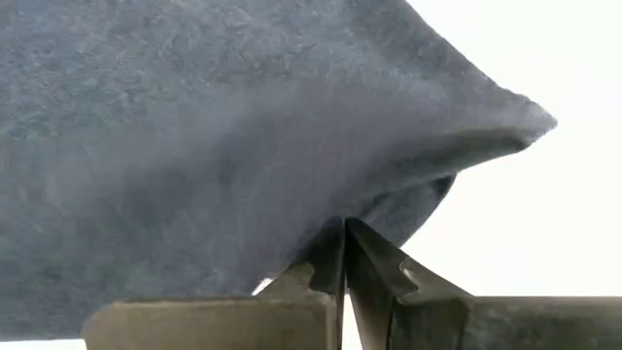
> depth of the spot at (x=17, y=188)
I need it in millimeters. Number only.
108
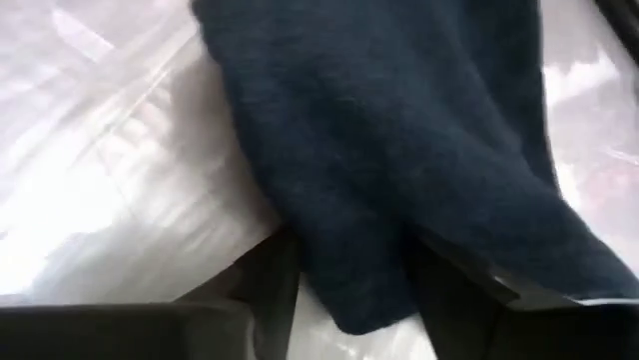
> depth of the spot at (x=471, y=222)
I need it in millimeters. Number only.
109
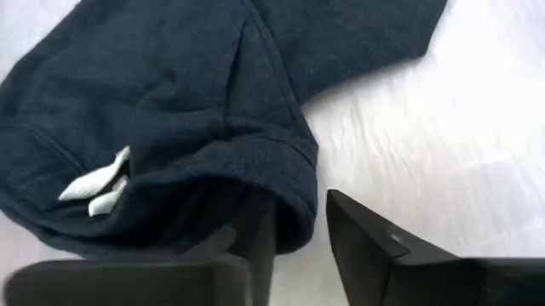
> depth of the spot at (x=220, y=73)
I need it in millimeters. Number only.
149
